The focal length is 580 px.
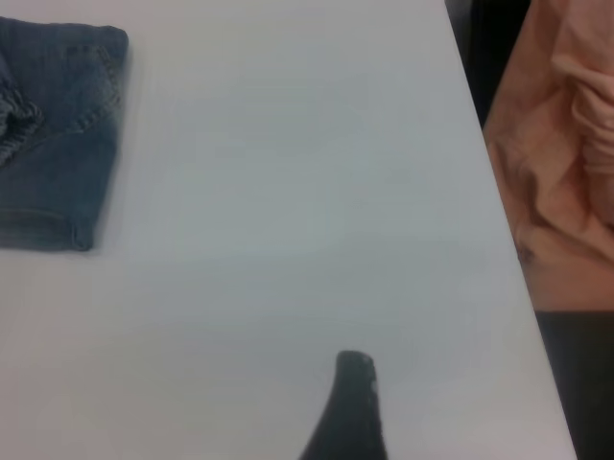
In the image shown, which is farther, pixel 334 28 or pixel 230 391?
pixel 334 28

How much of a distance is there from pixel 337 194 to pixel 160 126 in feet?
0.61

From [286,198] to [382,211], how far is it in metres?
0.09

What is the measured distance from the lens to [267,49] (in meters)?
0.62

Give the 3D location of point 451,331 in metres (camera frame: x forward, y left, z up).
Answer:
(0.447, -0.114, -0.073)

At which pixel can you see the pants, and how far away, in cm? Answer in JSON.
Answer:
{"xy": [58, 144], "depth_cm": 51.3}

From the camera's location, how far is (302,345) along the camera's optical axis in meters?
0.44

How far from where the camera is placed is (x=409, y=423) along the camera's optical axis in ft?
1.35

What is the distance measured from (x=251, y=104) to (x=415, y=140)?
0.16 meters

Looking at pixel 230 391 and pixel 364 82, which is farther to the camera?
pixel 364 82

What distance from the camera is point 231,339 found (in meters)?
0.44

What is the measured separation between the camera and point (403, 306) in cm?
45.7

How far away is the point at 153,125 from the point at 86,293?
0.604 feet

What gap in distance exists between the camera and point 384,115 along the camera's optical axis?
1.859 ft

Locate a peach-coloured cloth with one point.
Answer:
(565, 144)

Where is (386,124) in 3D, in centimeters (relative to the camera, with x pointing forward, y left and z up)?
(56.1, -8.1, 10.7)

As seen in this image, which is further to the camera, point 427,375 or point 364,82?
point 364,82

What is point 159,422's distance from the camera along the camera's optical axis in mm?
412

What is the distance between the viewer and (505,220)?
0.50m
